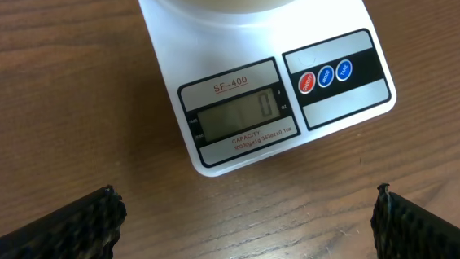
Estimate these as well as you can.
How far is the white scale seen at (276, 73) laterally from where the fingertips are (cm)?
Right 1.8 centimetres.
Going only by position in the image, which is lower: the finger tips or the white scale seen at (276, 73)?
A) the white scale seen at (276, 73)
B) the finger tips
B) the finger tips
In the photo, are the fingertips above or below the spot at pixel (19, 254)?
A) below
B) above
B) above
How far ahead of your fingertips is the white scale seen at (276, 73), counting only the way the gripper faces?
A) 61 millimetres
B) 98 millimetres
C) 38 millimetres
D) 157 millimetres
B) 98 millimetres
